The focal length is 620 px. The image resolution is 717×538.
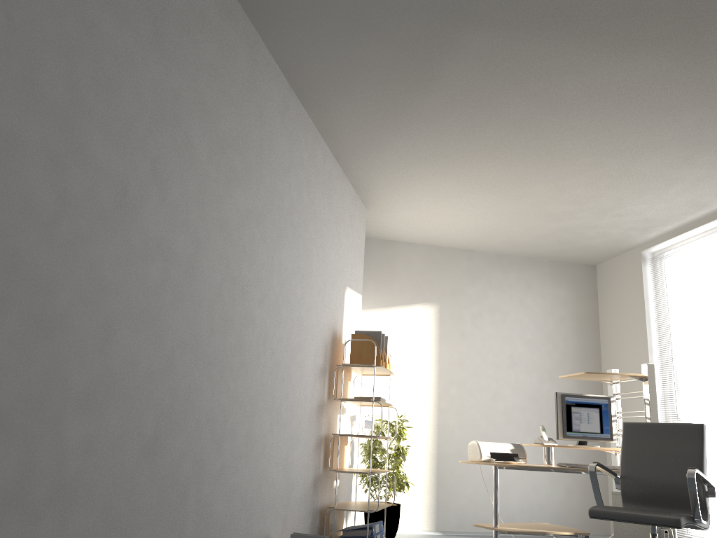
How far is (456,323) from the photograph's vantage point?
675 cm

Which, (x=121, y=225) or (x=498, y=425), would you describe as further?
(x=498, y=425)

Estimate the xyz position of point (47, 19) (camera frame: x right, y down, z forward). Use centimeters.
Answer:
(-94, -76, 189)

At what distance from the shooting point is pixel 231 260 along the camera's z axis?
122 inches

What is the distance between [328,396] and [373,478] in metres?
1.31

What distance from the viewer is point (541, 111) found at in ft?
13.4

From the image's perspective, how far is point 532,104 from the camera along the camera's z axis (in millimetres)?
4027

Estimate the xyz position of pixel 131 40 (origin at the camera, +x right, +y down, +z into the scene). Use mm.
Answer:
(-842, -848, 2302)

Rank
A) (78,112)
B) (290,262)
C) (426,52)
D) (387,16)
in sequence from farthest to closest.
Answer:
(290,262) > (426,52) > (387,16) > (78,112)

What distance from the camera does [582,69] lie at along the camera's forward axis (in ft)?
11.9

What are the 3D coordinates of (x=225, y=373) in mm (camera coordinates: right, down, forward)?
(-643, 504, 3010)

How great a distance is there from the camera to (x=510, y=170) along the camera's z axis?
4.99 m

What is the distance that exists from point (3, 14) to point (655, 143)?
4.13 metres

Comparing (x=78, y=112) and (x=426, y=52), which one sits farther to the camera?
(x=426, y=52)

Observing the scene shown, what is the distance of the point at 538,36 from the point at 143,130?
218 centimetres

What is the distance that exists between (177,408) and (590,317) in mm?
5714

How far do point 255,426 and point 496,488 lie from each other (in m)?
2.18

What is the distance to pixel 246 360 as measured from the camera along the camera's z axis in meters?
3.24

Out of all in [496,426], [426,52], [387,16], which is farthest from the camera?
[496,426]

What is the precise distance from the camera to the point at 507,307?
6938 mm

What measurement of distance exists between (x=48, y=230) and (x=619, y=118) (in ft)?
11.8

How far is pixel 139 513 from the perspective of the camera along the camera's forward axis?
7.56 feet
